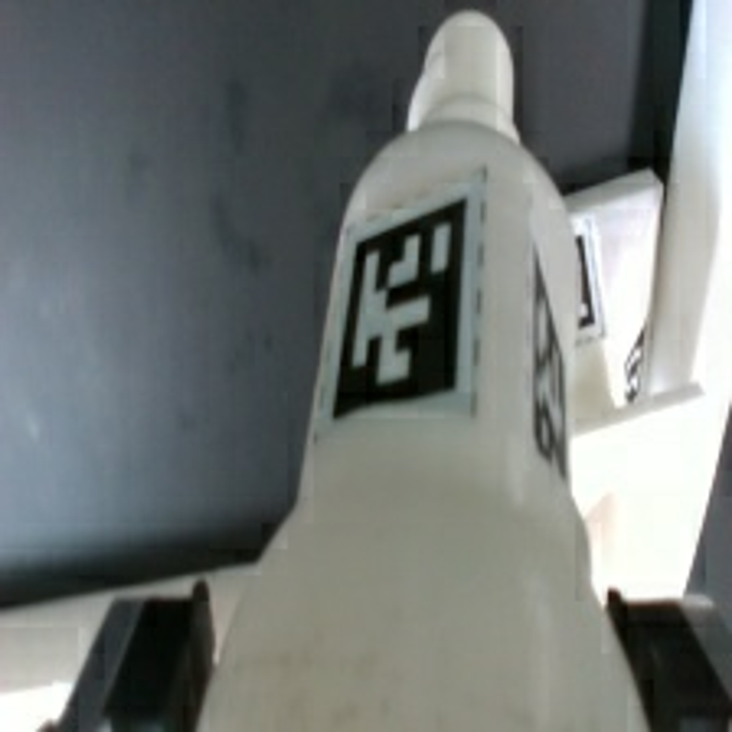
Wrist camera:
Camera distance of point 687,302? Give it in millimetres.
197 millimeters
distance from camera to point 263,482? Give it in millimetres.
234 millimeters
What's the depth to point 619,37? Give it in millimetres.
190 millimeters
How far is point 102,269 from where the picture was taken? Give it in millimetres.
195 millimeters
